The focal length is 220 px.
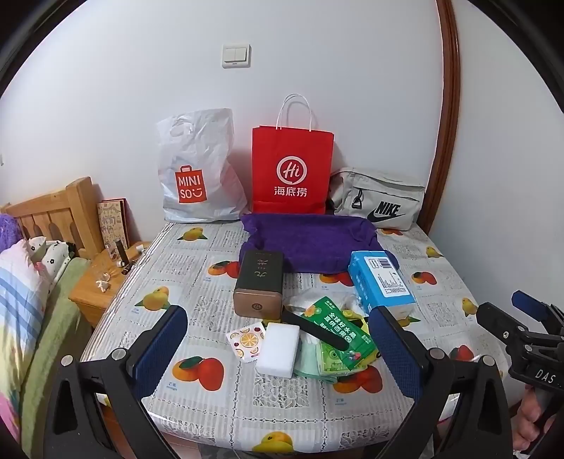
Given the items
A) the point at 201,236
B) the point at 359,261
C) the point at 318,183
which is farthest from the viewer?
the point at 318,183

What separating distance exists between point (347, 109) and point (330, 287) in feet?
1.885

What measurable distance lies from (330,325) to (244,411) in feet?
0.591

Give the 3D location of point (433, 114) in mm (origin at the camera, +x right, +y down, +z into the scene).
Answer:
(612, -515, 571)

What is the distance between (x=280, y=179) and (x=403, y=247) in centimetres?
42.7

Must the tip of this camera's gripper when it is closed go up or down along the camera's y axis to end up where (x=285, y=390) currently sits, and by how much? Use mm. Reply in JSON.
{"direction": "down", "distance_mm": 173}

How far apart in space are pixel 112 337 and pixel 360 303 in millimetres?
485

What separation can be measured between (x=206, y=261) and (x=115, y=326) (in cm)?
25.5

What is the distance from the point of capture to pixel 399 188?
2.045 feet

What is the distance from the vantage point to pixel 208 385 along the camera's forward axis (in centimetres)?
25.4

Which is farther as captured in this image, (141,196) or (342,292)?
(141,196)

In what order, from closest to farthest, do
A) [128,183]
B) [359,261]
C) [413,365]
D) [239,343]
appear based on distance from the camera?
1. [413,365]
2. [239,343]
3. [359,261]
4. [128,183]

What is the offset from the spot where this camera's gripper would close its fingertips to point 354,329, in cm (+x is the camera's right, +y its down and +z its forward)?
(11.1, 8.8, 15.8)

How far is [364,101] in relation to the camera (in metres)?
0.575

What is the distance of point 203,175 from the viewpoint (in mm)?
508

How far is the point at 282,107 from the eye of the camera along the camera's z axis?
59.1 centimetres

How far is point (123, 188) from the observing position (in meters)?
0.698

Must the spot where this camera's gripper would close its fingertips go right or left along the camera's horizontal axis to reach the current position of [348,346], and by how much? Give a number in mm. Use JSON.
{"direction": "right", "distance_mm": 99}

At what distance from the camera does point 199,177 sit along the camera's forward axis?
509 millimetres

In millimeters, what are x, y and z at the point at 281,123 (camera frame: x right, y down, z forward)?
(8, -393, 622)

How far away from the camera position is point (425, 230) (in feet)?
2.636

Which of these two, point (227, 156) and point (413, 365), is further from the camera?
point (227, 156)

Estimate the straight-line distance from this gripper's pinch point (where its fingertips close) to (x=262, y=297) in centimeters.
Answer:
21.6

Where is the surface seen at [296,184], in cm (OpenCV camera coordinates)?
(5.3, -17.6, 61.5)

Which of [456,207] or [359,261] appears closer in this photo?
[359,261]

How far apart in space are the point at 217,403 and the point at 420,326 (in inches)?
15.51

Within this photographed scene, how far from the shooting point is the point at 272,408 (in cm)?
23.4
